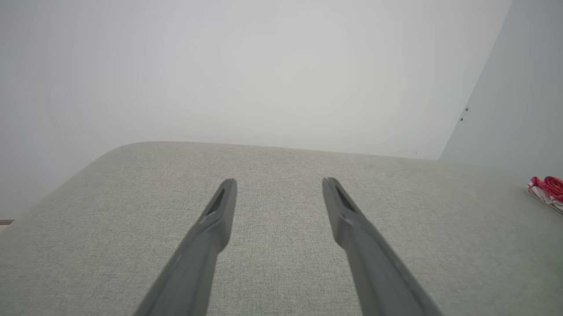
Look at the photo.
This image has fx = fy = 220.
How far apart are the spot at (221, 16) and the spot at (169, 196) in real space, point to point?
46.0 cm

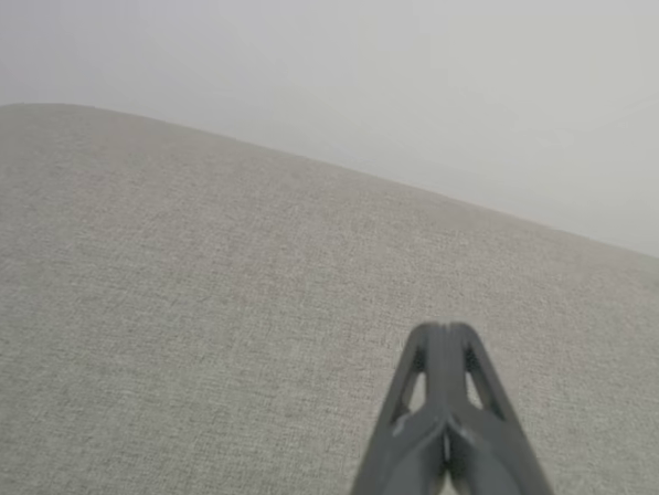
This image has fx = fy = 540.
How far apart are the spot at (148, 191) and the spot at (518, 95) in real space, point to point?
42.7 cm

